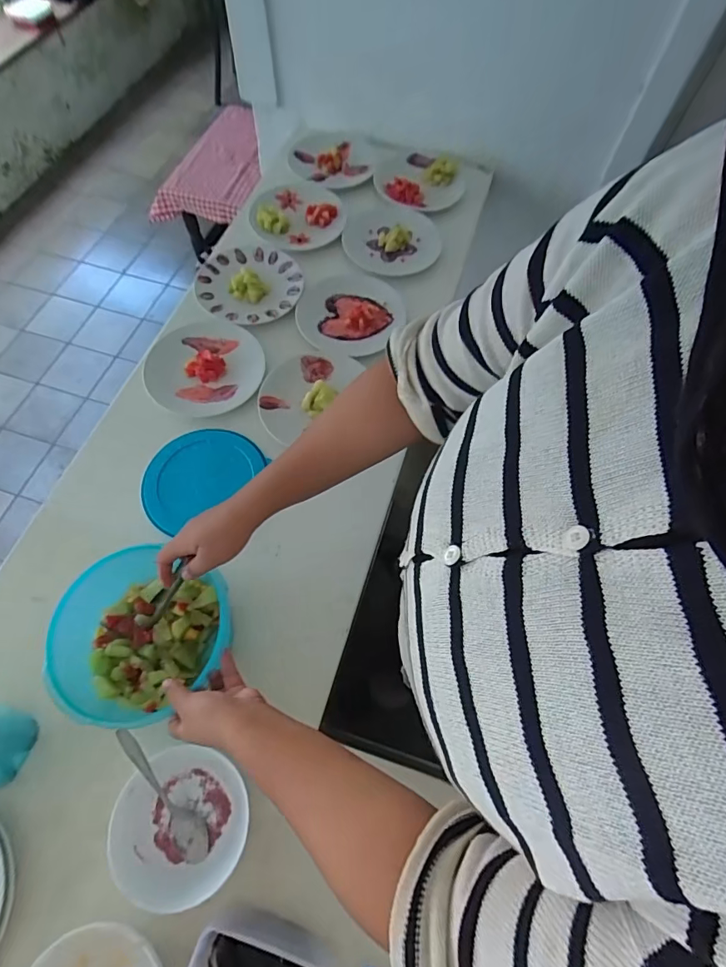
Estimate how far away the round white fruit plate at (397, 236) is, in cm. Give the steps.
Edges: (341, 241), (442, 241)
Actual size ~ 21.3 cm
Apparent size = 442 - 341 = 101 px
Focal length ~ 460 px
Depth = focal length * actual size / apparent size = 460 * 21.3 / 101 = 97.0 cm
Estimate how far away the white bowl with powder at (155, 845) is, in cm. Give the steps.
Edges: (177, 745), (177, 913)
Actual size ~ 19.0 cm
Apparent size = 913 - 745 = 168 px
Depth = focal length * actual size / apparent size = 460 * 19.0 / 168 = 52.0 cm
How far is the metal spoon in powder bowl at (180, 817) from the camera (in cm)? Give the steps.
Edges: (125, 729), (198, 862)
Actual size ~ 17.2 cm
Apparent size = sqrt((198 - 125)**2 + (862 - 729)**2) = 152 px
Depth = focal length * actual size / apparent size = 460 * 17.2 / 152 = 52.1 cm
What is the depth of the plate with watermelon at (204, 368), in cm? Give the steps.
Edges: (142, 368), (265, 368)
Actual size ~ 21.5 cm
Apparent size = 265 - 142 = 123 px
Depth = focal length * actual size / apparent size = 460 * 21.5 / 123 = 80.4 cm
